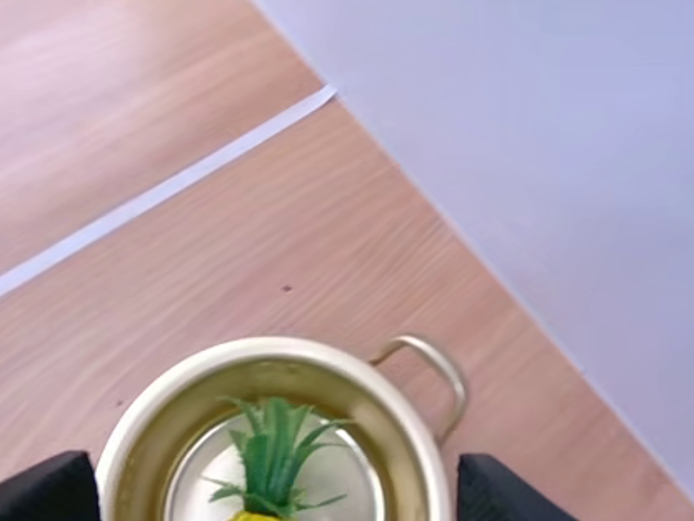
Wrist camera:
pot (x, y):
(272, 349)
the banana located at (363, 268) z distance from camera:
Banana not found.
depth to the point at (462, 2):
32 cm.
